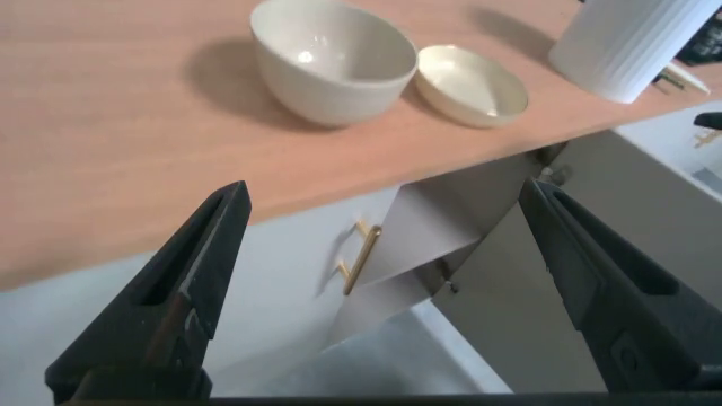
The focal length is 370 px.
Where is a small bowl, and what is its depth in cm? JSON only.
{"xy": [336, 56], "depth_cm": 37.1}
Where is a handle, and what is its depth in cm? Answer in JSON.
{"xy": [372, 235], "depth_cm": 38.7}
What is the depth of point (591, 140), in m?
0.572
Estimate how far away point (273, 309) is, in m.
0.437
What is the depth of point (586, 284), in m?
0.092
